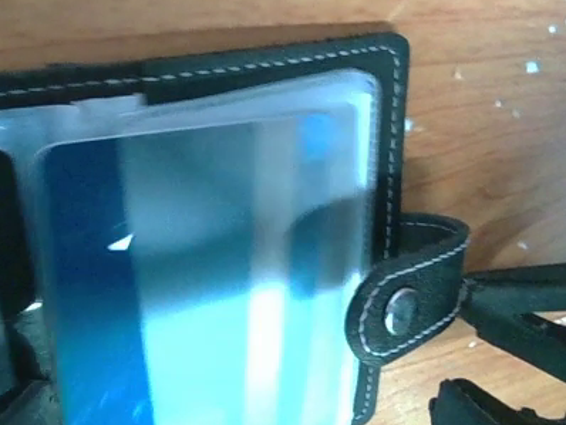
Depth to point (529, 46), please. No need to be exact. About 14 cm
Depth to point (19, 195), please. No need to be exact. About 8 cm
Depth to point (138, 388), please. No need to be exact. About 11 cm
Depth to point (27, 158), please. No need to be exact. About 8 cm
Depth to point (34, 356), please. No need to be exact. About 9 cm
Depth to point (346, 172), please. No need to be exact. About 12 cm
